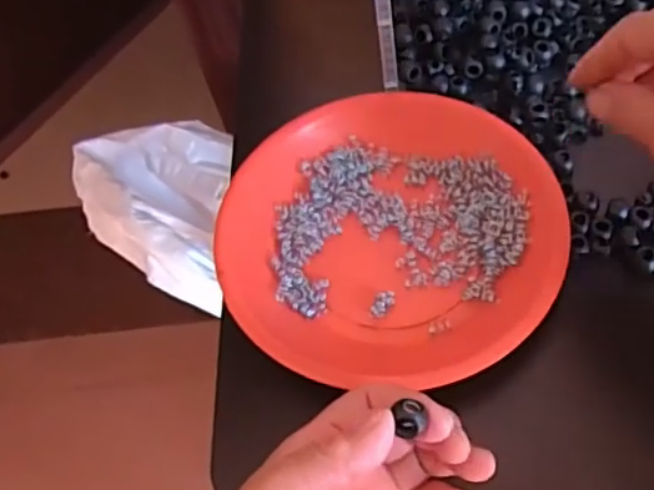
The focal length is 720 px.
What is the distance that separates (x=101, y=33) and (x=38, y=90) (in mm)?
177

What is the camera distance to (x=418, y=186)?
443mm

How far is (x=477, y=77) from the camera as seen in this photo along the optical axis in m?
0.465

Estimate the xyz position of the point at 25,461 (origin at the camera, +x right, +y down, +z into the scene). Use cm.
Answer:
(-51.4, 37.3, 129.2)

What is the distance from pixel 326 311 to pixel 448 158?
125 mm

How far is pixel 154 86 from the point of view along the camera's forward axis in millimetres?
1617

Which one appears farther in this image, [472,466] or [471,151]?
[471,151]

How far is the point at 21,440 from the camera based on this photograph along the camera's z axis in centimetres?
129.2

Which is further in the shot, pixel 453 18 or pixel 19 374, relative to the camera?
pixel 19 374

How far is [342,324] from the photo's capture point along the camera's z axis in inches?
15.84

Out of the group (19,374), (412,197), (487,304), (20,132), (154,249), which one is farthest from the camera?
(20,132)

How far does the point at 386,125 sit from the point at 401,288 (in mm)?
116

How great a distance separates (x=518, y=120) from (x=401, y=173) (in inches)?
3.29

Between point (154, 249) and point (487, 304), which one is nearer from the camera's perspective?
point (487, 304)

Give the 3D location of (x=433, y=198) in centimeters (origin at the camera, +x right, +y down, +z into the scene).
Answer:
(6.6, -2.8, 43.3)

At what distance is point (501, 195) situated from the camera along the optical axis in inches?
16.50

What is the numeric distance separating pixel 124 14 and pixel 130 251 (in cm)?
104.4

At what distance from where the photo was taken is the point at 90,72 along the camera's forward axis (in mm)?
1573

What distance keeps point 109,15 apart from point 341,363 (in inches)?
53.68

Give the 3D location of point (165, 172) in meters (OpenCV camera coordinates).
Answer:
(-0.177, -0.081, 0.816)

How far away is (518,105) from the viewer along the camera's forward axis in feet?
1.497

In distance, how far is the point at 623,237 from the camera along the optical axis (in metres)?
0.397

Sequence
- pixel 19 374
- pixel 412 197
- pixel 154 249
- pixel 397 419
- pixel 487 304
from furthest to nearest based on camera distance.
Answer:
pixel 19 374 > pixel 154 249 > pixel 412 197 > pixel 487 304 > pixel 397 419
